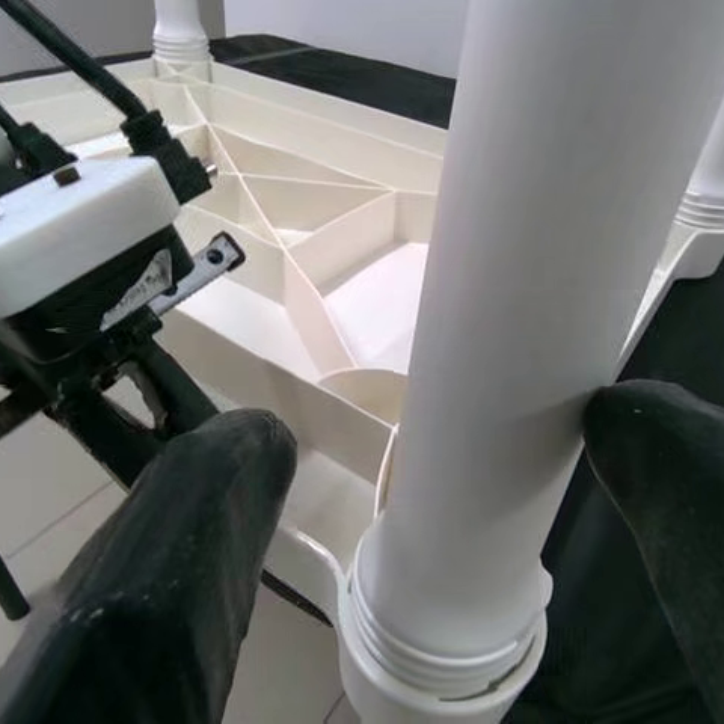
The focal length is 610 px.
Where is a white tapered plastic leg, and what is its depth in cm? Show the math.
Pixel: (180, 41)
Edges: (154, 32), (204, 32)
Span in the image = 204 - 154 = 50 px
Physical span ≈ 4.1 cm
Depth = focal length × physical span / span in the image = 610 × 4.1 / 50 = 50.0 cm
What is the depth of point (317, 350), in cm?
27.6
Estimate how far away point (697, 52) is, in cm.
6.8
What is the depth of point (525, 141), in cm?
7.2
